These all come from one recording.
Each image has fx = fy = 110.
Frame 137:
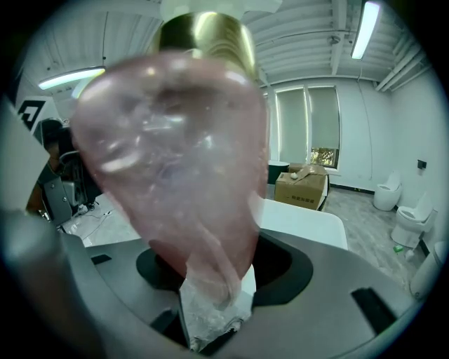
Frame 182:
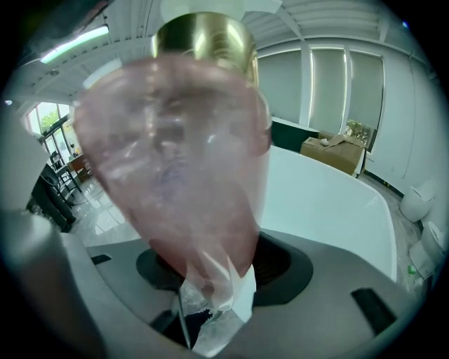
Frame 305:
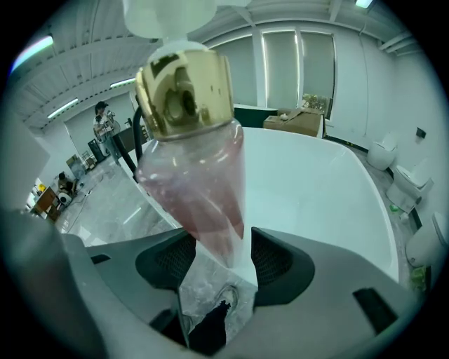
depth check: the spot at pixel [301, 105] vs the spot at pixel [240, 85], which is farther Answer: The spot at pixel [240, 85].
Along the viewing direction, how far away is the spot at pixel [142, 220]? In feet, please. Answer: Roughly 3 ft.
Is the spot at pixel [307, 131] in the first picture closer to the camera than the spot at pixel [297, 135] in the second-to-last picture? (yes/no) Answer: No.
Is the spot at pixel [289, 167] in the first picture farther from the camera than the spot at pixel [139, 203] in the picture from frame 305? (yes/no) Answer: Yes.
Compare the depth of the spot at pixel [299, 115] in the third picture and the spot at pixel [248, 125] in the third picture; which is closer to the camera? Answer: The spot at pixel [299, 115] in the third picture.
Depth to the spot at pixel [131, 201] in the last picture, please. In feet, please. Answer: Roughly 3 ft.
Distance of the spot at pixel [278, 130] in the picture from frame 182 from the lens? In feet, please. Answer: Roughly 7 ft.
